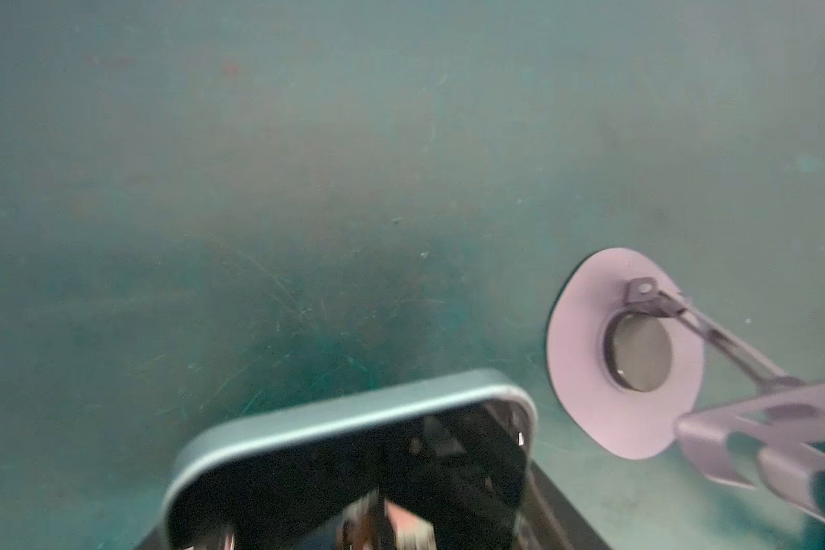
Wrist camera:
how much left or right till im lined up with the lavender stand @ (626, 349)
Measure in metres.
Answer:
right 0.116 meters
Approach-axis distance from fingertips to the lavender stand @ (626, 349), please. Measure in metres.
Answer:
0.059 meters
